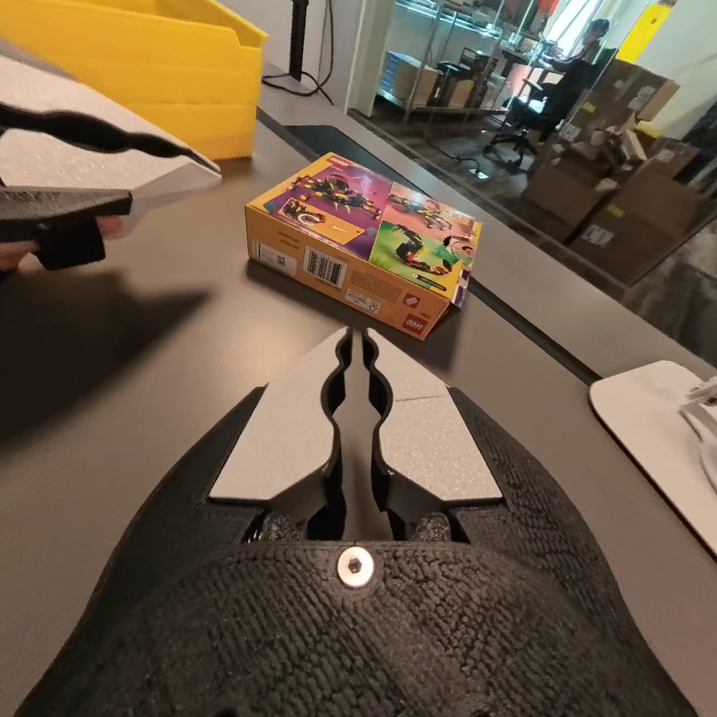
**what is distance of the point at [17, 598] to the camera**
10.9 centimeters

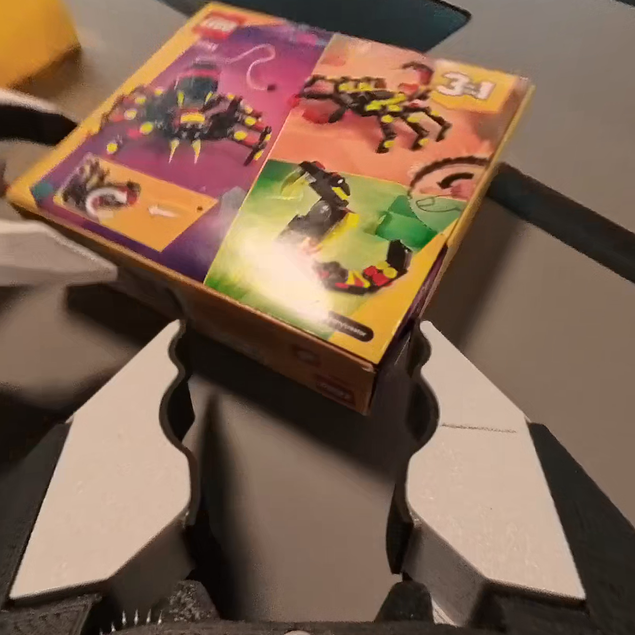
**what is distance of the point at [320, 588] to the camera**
13.0 centimeters

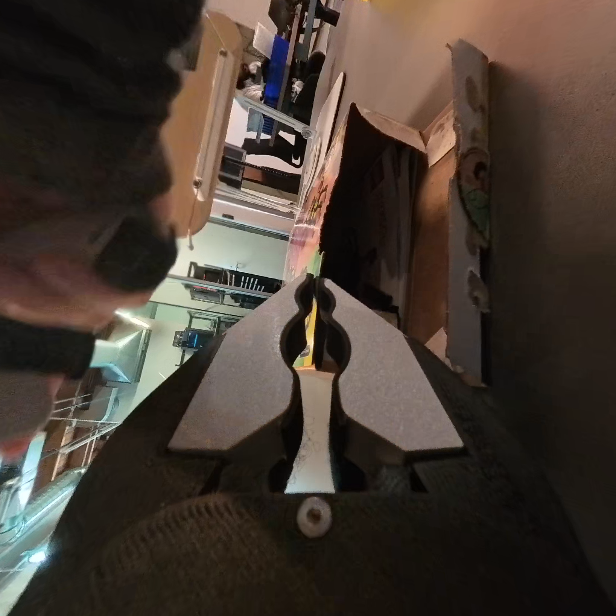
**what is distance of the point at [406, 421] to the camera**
6.9 centimeters

